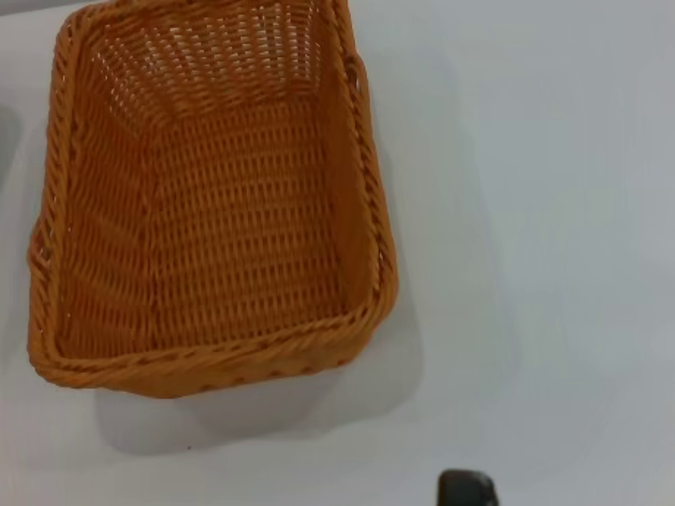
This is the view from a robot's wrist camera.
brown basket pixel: (207, 210)
